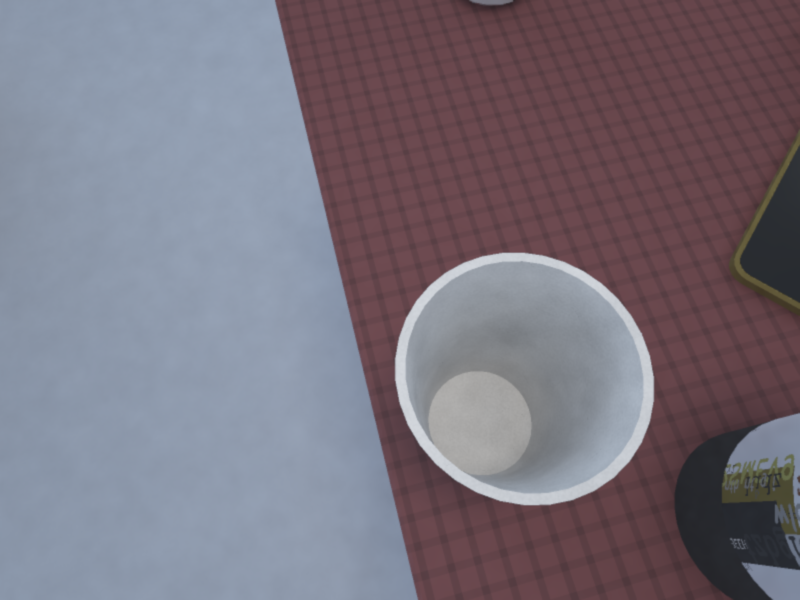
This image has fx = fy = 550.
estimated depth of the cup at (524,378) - 25.2 cm
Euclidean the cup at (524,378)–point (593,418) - 6.0 cm
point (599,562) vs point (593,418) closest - point (593,418)
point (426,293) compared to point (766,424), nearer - point (426,293)
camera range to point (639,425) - 16.1 cm
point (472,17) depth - 35.8 cm
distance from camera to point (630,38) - 35.1 cm
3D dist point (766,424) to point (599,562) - 9.0 cm
